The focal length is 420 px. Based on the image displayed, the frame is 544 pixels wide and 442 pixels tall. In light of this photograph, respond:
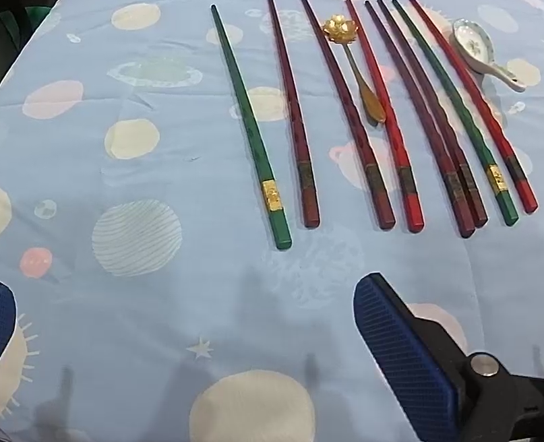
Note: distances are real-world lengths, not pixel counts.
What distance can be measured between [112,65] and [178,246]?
17.0 cm

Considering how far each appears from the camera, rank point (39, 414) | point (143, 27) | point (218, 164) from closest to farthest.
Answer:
point (39, 414)
point (218, 164)
point (143, 27)

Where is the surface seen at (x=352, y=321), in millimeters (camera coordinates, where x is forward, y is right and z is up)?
(190, 39, -47)

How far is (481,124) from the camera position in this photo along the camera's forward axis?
260 mm

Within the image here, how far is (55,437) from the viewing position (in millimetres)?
152

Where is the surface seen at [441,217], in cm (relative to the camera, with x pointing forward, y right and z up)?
(22.0, 9.6, -0.1)

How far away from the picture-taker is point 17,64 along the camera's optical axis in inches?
11.40

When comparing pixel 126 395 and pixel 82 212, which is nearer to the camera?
pixel 126 395

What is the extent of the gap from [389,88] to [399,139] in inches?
2.07

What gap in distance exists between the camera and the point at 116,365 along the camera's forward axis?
0.563 ft

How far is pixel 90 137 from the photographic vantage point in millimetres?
243

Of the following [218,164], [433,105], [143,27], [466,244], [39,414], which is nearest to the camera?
[39,414]

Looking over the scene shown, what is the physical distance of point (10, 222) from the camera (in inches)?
8.16

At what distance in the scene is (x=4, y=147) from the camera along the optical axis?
238mm

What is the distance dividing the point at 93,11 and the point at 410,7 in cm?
30.4

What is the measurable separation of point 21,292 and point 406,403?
0.187 metres

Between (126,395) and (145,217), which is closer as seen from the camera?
(126,395)

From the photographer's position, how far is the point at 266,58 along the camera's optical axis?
0.947 ft

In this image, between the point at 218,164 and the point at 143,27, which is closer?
the point at 218,164

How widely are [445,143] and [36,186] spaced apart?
25.7 centimetres

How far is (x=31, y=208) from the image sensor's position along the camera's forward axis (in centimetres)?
21.3

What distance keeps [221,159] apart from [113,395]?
0.466ft

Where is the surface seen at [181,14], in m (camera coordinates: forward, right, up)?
(0.323, -0.074, 0.180)
